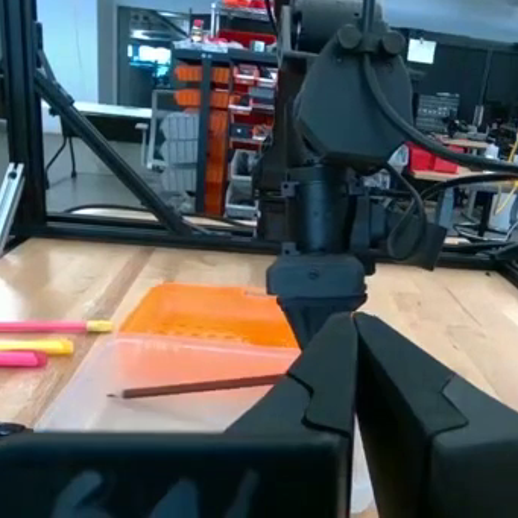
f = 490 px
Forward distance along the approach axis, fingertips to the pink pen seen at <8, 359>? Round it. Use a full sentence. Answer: Counting only the direction the gripper points, the pink pen seen at <8, 359> is ahead of the jaw tips by 26 cm.
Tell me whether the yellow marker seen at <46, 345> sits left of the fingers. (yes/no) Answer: yes
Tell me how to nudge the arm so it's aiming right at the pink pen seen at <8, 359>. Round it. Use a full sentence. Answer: The planar move that aligns the end effector with the pink pen seen at <8, 359> is 26 cm to the left and 18 cm down.
